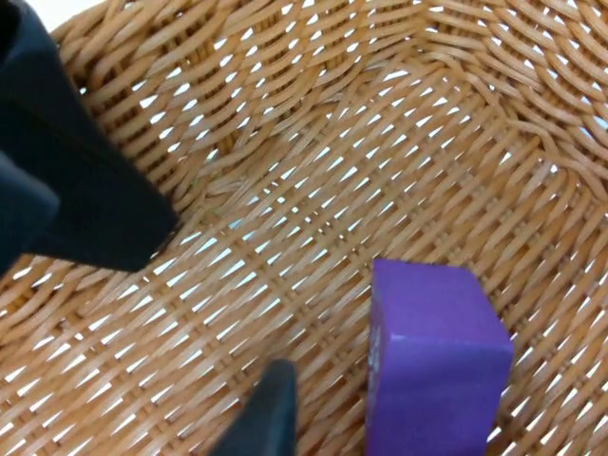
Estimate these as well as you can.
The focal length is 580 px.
- Say the depth of the surface at (x=218, y=181). Report lengths in millimetres. No need to be exact.
- 177 mm
- How far back from the lens is the surface at (x=191, y=206) (millimetres)? No need to be exact.
- 175 mm
- Can you estimate how far the surface at (x=208, y=190) is from the surface at (x=292, y=410) (millimetres)? No need to be exact.
- 95 mm
- Estimate how far from the lens the surface at (x=17, y=280) is. Report lengths in millimetres. No need to be exact.
- 162 mm
- The surface at (x=208, y=190) is how far from the camera (millimetres)? No need to be exact.
- 176 mm
- What depth does the camera see the surface at (x=192, y=33) at (millimetres)? No need to be exact.
- 157 mm
- Is the camera closer to the surface at (x=292, y=410) than to the surface at (x=140, y=337)? Write 1 for yes and 0 for no.
- 1
